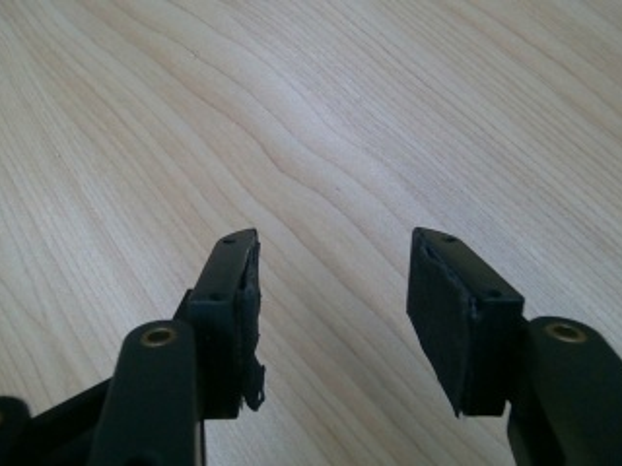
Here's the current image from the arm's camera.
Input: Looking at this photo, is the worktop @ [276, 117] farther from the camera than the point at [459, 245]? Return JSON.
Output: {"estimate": true}
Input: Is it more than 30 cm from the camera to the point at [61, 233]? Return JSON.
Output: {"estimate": false}
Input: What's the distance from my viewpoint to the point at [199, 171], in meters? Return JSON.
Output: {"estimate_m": 0.171}
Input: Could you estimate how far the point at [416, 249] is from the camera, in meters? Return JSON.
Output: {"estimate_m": 0.095}
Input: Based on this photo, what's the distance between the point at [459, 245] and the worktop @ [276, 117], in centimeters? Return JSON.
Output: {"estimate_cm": 11.1}
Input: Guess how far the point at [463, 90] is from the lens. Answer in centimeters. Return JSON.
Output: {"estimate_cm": 17.8}
